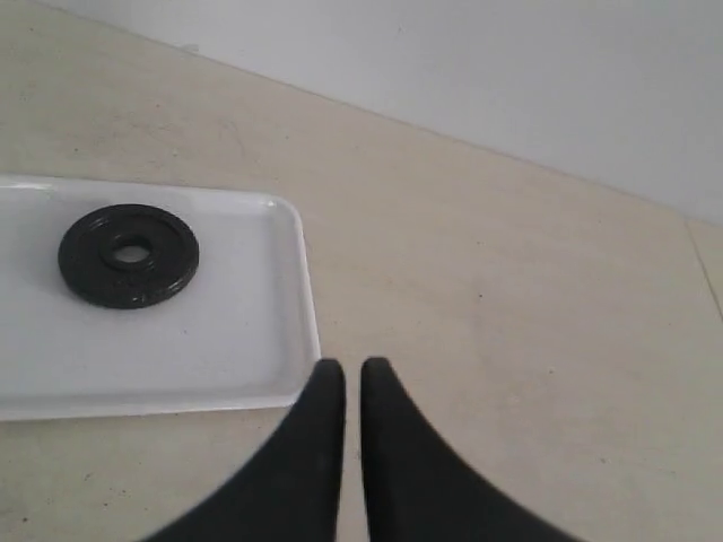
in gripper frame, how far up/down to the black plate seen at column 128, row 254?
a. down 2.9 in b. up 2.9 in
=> a
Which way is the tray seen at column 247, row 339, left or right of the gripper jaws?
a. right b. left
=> b
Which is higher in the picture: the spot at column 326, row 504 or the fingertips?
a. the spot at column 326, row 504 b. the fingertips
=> b
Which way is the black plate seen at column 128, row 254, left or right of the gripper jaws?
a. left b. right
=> a
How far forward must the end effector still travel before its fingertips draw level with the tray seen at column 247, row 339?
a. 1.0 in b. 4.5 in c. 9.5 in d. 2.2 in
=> c
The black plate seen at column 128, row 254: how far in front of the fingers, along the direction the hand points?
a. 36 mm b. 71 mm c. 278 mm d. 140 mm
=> c
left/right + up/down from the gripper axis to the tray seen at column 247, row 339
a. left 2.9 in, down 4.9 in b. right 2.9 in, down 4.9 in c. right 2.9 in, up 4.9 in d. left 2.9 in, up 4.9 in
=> a
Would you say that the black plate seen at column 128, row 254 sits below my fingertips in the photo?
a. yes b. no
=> b
